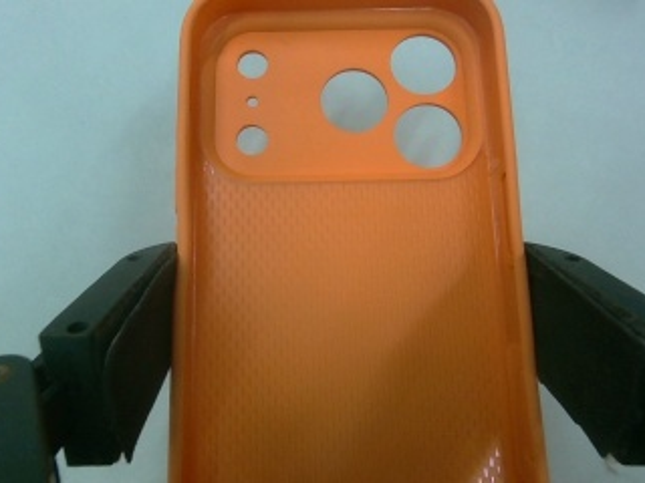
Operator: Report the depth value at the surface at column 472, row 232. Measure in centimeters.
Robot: 9.3 centimeters
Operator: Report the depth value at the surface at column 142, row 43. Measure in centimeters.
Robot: 16.8 centimeters
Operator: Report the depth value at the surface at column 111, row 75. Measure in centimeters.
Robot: 16.2 centimeters
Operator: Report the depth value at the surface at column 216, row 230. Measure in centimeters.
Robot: 9.2 centimeters
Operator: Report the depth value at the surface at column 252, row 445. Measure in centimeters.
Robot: 8.5 centimeters
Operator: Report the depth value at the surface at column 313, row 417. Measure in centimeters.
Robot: 8.7 centimeters
